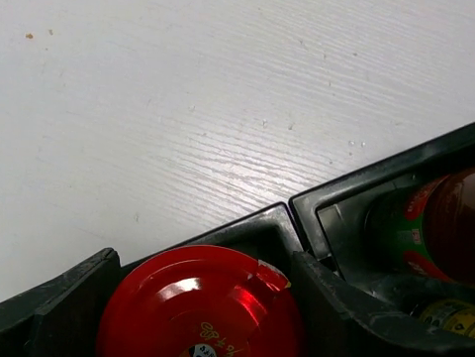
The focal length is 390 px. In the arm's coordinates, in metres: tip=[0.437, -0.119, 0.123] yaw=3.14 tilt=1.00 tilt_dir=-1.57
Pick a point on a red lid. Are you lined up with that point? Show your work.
Red lid: at (201, 349)
Where the gripper would land if lowered vertically: (205, 258)
Offset right in the image ≈ 0.001 m
Offset up in the image ≈ -0.026 m
Image right, in the arm's axes = (cos(yaw), sin(yaw)) = (cos(3.14), sin(3.14)) = (-1.000, 0.002)
Image up, in the arm's axes = (-sin(yaw), cos(yaw)) = (-0.002, -1.000)
Move = offset right * image right + offset up * image up = 0.001 * (-1.000, 0.002) + (-0.026) * (-0.002, -1.000) = (-0.001, 0.026) m
Goal = tip + move = (0.437, -0.119) + (-0.001, 0.026) = (0.436, -0.093) m
Length of the move = sqrt((-0.001)^2 + 0.026^2) = 0.026 m
Lined up (within 0.02 m)? 0.026 >= 0.02, so no
